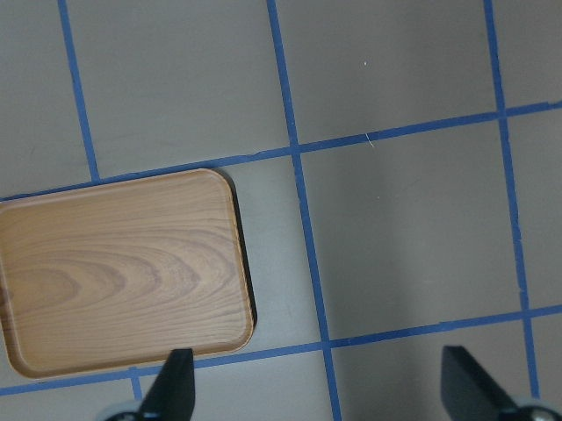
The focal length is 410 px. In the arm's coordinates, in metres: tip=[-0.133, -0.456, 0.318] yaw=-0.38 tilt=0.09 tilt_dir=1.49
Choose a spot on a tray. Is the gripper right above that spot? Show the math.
Tray: at (121, 274)
Spot straight below the gripper: (303, 251)
Gap right in the image ~ -0.223 m
Gap up in the image ~ -0.024 m
Image right, in the arm's axes = (cos(yaw), sin(yaw)) = (cos(-0.38), sin(-0.38)) = (0.929, -0.371)
Image up, in the arm's axes = (-sin(yaw), cos(yaw)) = (0.371, 0.929)
Move = gap right * image right + gap up * image up = -0.223 * (0.929, -0.371) + (-0.024) * (0.371, 0.929) = (-0.216, 0.060) m
Target = tip + move = (-0.133, -0.456) + (-0.216, 0.060) = (-0.349, -0.396) m
Distance to move = sqrt((-0.216)**2 + 0.060**2) = 0.224 m
Lined up (within 0.02 m)? 0.224 >= 0.02, so no
